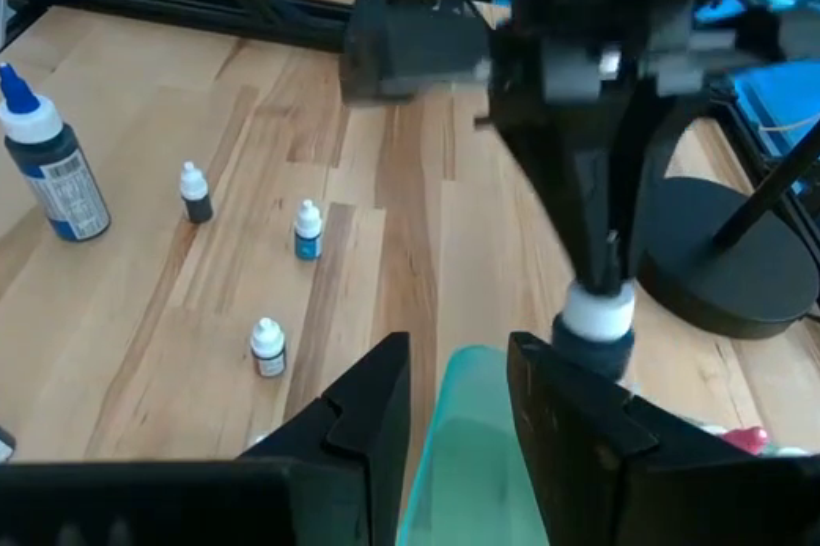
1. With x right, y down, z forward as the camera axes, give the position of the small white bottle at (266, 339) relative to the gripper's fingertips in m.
[-0.092, 0.022, 0.172]
